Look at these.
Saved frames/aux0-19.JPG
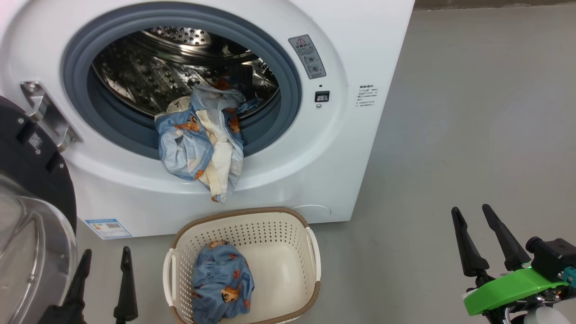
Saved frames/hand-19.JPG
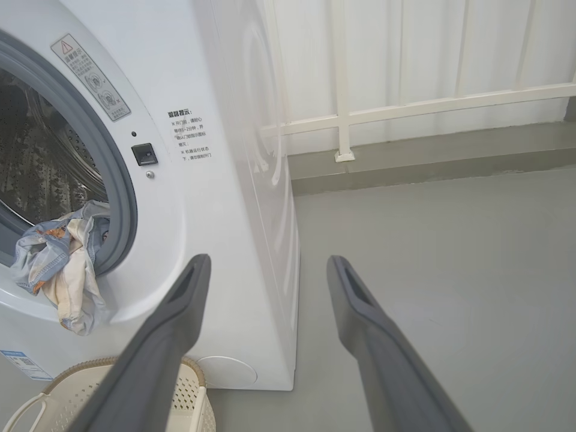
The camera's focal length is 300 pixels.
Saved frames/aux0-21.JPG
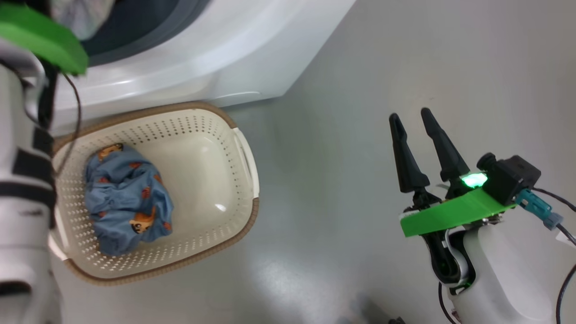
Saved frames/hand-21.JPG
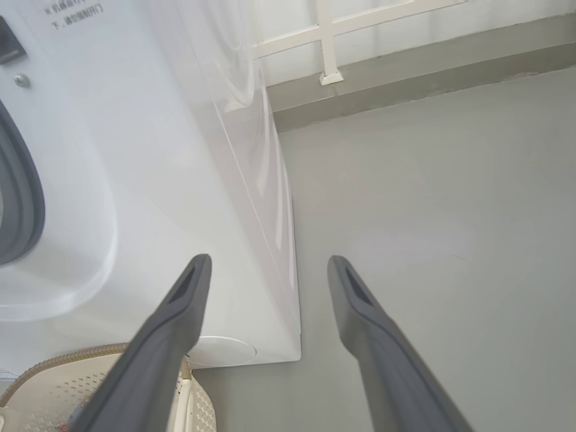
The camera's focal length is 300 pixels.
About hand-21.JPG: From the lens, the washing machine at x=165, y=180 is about 0.201 m away.
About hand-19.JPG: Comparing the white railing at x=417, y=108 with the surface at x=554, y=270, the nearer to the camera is the surface at x=554, y=270.
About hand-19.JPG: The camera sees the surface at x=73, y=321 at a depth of 0.368 m.
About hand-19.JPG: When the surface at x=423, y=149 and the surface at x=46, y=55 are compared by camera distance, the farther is the surface at x=423, y=149.
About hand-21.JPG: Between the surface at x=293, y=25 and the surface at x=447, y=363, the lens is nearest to the surface at x=447, y=363.
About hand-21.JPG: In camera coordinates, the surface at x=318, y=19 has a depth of 0.924 m.
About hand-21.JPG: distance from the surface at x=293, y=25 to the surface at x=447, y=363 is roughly 0.975 m
